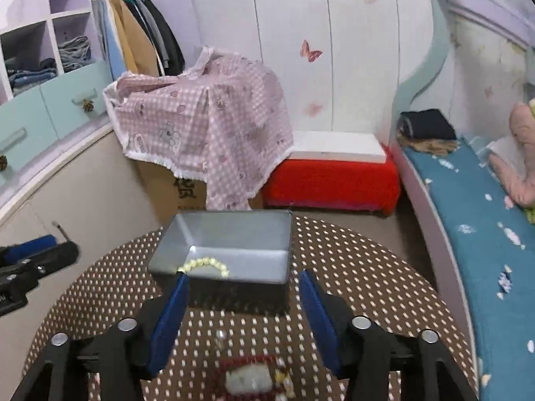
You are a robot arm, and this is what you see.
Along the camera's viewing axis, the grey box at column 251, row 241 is 30.8 cm out.
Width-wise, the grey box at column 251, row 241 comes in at 11.2 cm.
